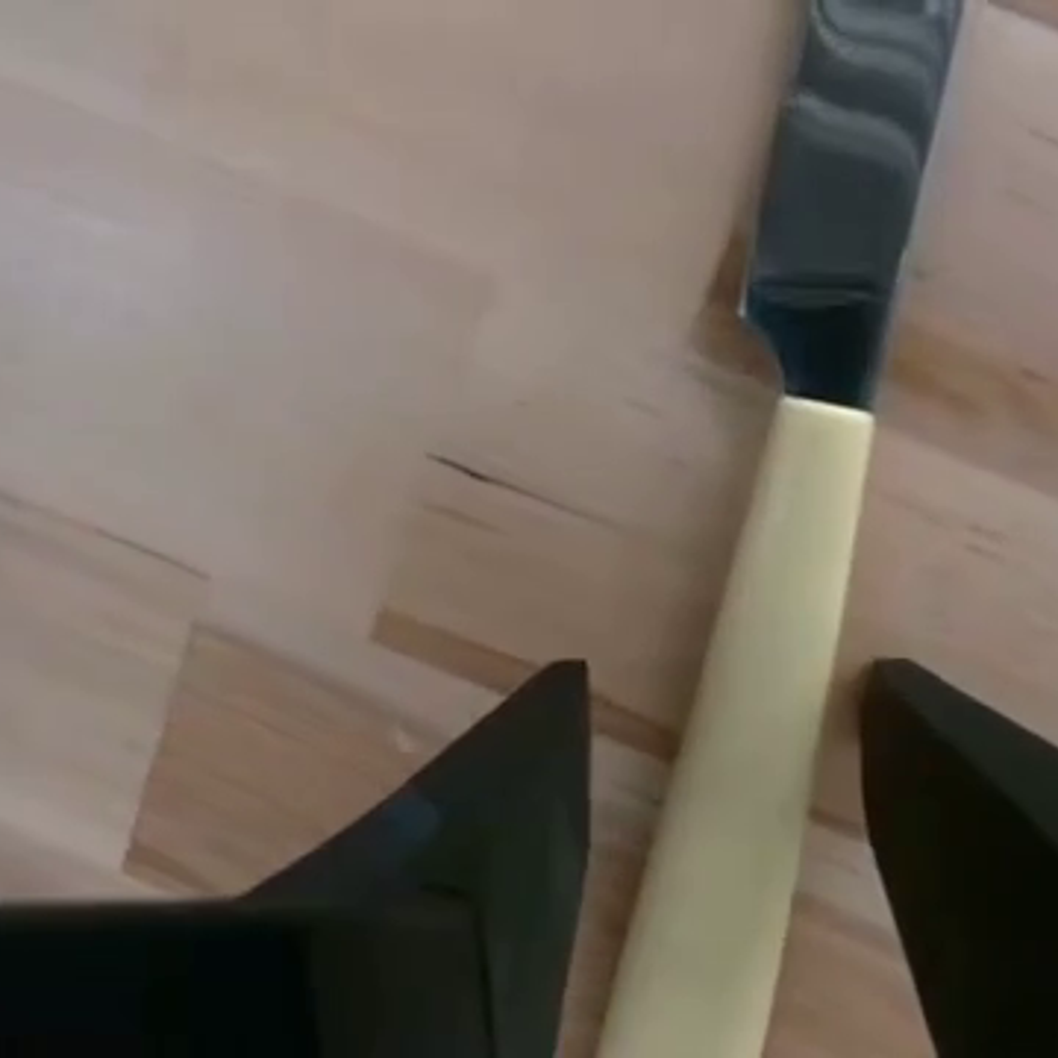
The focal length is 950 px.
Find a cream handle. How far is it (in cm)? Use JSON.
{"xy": [700, 968], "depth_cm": 9.6}
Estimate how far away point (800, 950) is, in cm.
10.1
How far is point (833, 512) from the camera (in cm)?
8.9
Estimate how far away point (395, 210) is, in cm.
9.2
